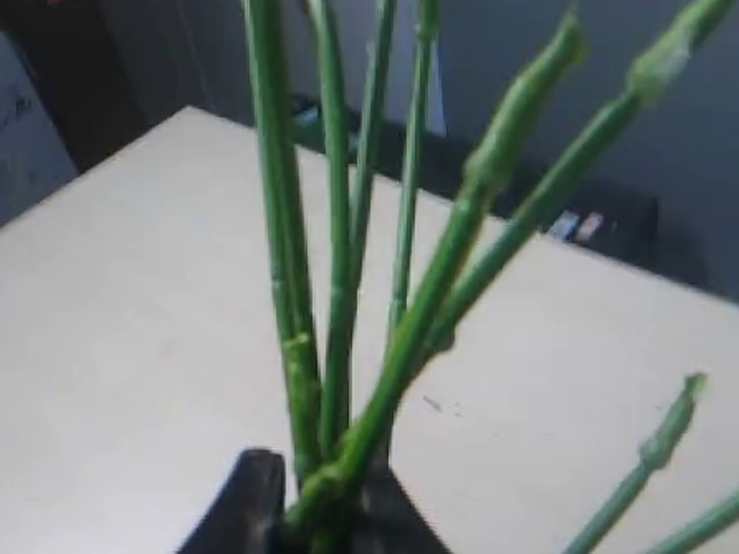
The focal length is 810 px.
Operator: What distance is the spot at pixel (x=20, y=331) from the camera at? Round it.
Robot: 59 centimeters
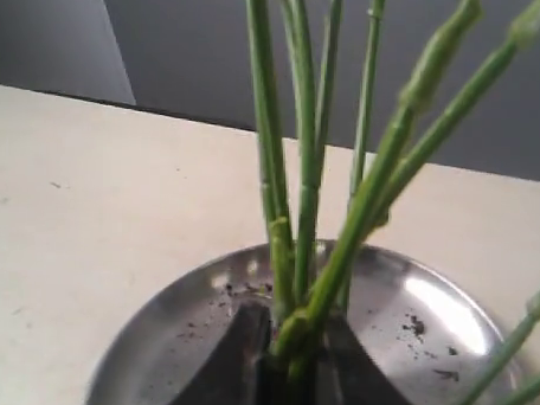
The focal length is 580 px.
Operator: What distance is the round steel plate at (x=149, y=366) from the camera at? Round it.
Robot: 40 centimeters
